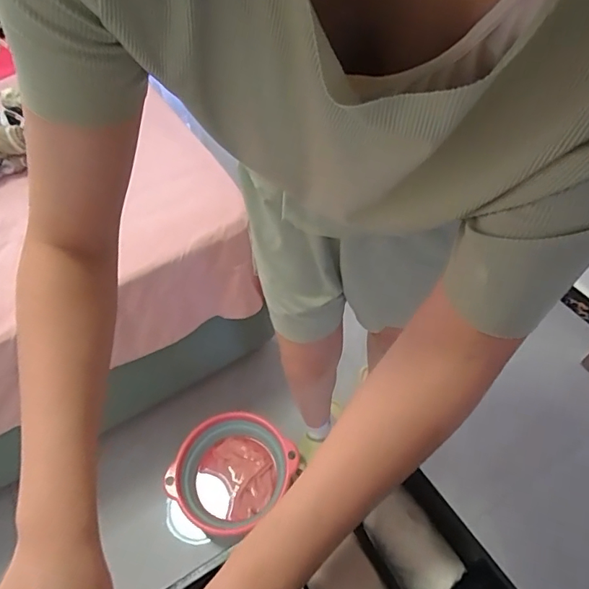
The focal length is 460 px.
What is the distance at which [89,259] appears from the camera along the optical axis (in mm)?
347

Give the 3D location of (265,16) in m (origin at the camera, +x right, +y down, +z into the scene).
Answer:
(-0.016, -0.148, 0.242)

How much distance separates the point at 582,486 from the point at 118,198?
48.89 inches

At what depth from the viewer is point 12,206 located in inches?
36.58

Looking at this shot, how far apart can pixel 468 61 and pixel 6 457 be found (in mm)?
1134

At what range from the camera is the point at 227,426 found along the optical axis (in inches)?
46.34

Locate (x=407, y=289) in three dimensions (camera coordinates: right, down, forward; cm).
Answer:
(15.2, -0.6, 61.4)

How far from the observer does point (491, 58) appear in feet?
0.764

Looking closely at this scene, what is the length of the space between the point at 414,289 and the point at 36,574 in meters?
0.486

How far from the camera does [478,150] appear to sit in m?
0.233

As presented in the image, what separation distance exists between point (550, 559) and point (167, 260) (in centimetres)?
104.9

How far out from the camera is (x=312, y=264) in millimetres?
647

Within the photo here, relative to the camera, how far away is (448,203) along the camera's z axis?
0.267 m

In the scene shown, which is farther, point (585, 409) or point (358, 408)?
point (585, 409)

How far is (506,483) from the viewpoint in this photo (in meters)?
1.135

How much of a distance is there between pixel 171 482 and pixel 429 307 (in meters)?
0.926

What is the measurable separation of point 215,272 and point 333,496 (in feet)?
2.249

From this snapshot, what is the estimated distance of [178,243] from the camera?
888 mm

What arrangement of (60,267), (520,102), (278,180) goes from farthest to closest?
(278,180)
(60,267)
(520,102)

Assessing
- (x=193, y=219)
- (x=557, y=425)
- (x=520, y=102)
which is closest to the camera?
(x=520, y=102)

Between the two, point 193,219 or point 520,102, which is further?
point 193,219

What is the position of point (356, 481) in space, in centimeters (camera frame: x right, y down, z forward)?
(4.2, 12.7, 30.8)

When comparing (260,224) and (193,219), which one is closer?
(260,224)
